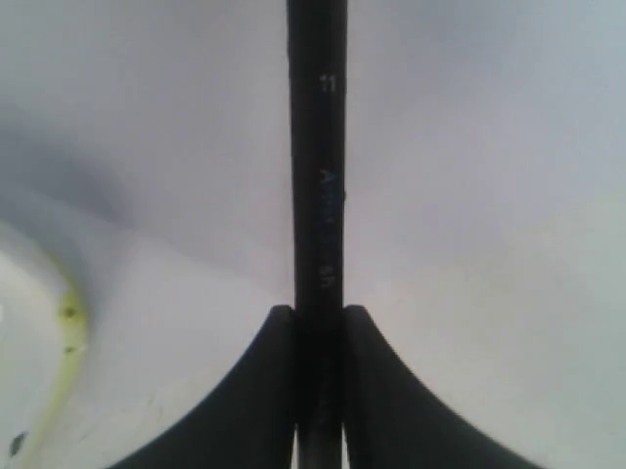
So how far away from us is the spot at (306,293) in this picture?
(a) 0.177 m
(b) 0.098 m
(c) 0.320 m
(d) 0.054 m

b

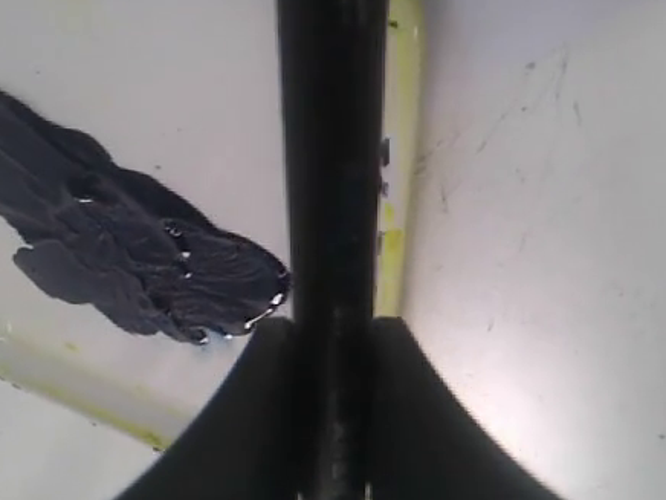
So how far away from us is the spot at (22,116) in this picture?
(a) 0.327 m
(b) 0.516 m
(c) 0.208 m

c

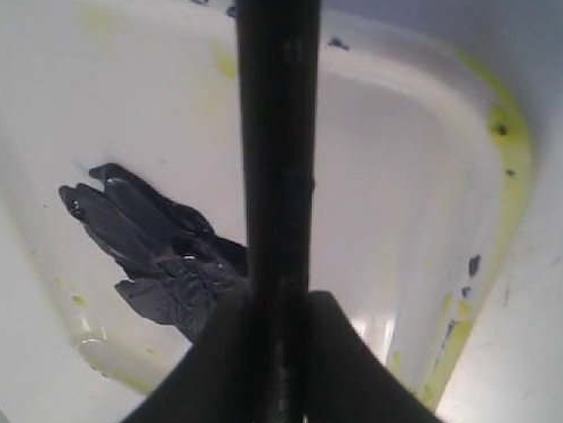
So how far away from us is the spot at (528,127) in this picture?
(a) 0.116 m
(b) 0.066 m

a

